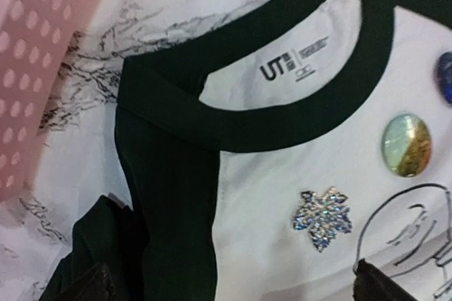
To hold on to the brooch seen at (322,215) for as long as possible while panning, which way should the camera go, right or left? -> right
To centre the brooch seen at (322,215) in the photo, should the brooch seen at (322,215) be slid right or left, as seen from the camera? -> left
